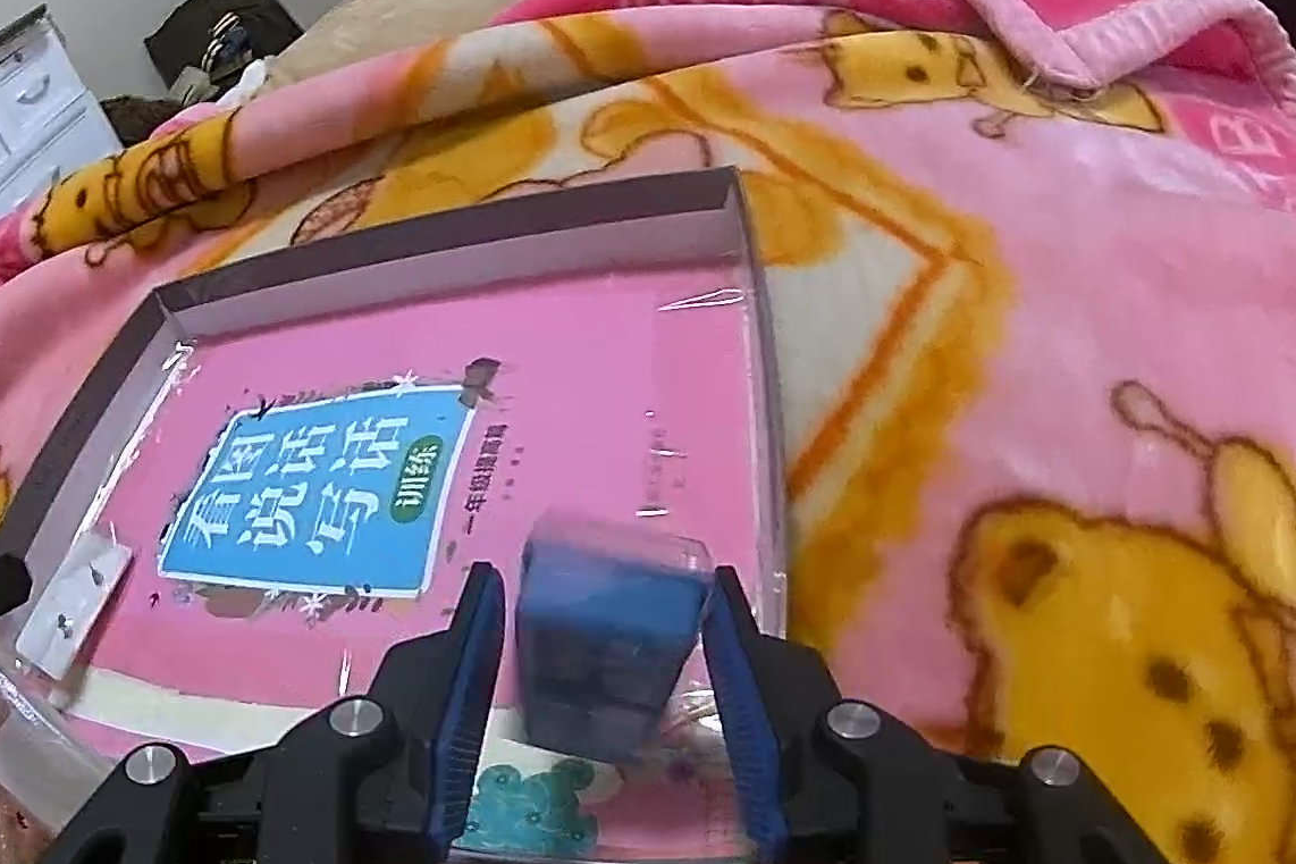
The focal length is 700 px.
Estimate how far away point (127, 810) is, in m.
0.052
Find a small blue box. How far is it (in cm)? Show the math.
Pixel: (608, 602)
Endpoints: (516, 628), (687, 657)
Size in pixels = √((687 − 516)² + (657 − 628)²) = 173 px
Actual size ≈ 2.8 cm
Distance = focal length × actual size ÷ size in pixels = 700 × 2.8 ÷ 173 = 11.3 cm
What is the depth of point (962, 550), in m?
0.167
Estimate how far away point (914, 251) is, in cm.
24.4
